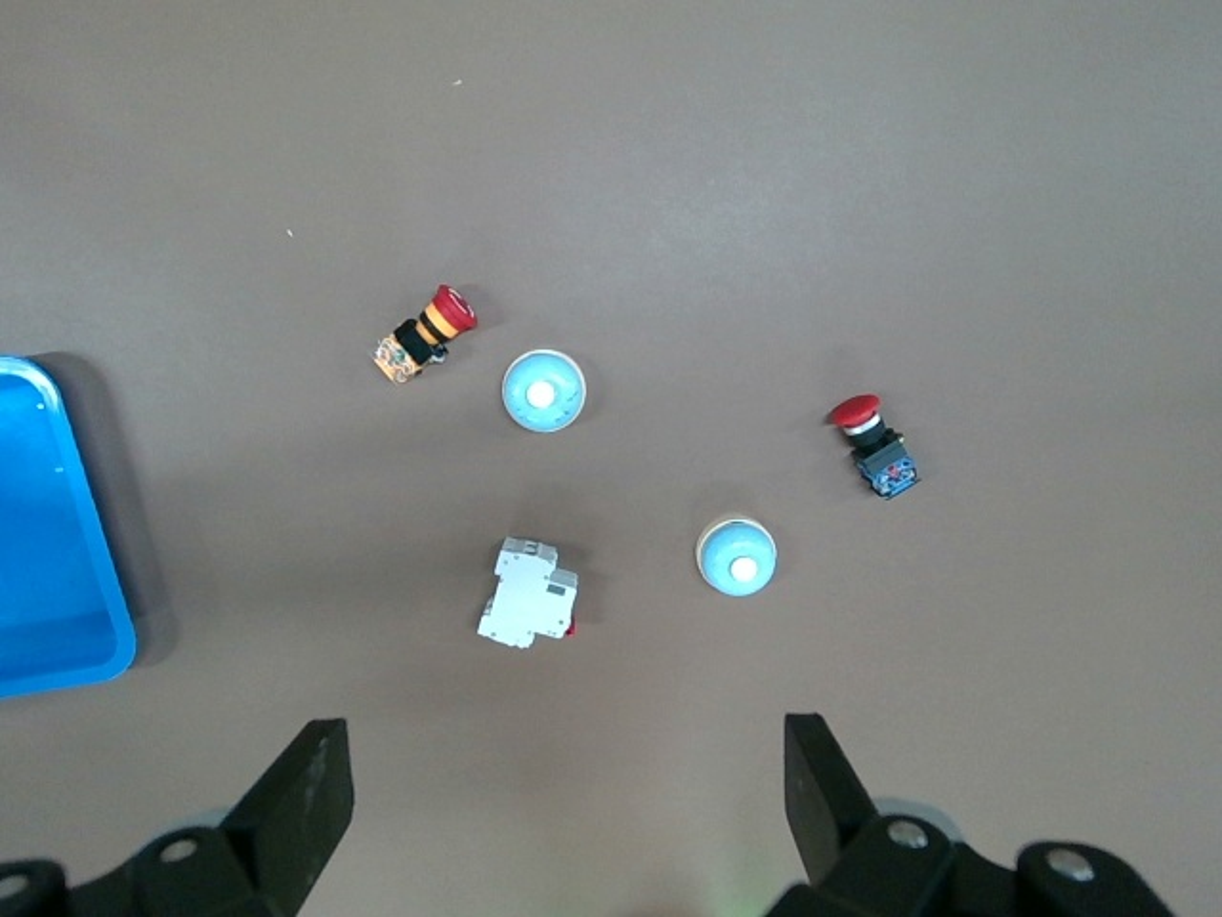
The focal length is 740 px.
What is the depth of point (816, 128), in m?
0.543
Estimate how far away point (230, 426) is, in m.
0.581
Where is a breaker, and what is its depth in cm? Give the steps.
Pixel: (527, 593)
Edge pixels: (519, 647), (548, 546)
Span in the image = sqrt((548 - 519)^2 + (647 - 546)^2) = 105 px
Real span ≈ 8.3 cm
Distance = focal length * real span / span in the image = 740 * 8.3 / 105 = 58.5 cm
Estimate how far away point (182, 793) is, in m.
0.648
